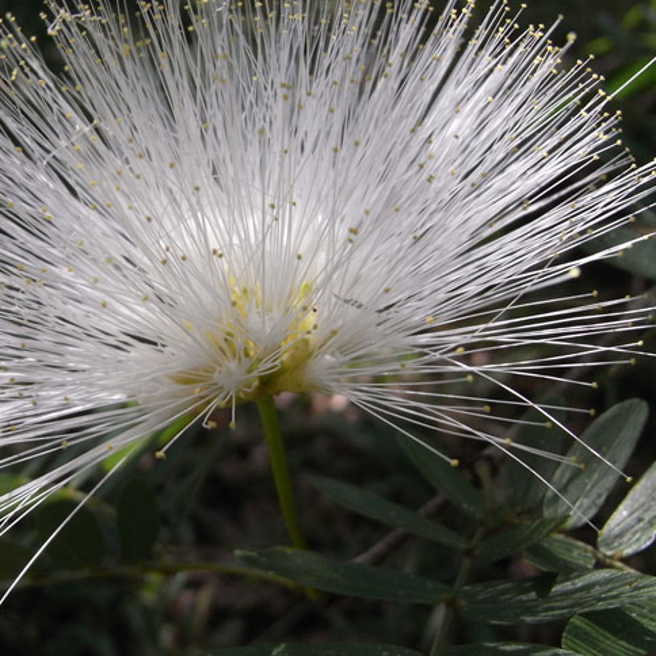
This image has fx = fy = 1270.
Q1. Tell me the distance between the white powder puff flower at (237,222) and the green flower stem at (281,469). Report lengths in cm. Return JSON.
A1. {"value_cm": 2.3}

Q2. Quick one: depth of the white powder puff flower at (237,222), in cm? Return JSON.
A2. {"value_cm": 11.4}

